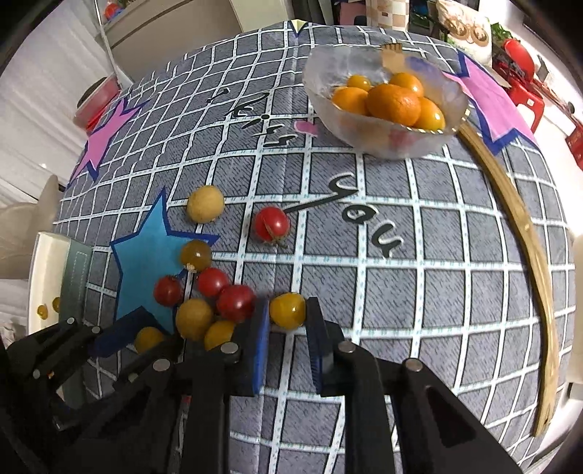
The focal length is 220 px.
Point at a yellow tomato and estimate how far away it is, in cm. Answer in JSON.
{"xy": [288, 310], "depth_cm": 11.6}
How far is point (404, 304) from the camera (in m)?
0.119
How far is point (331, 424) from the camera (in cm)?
10.7
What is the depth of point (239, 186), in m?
0.165
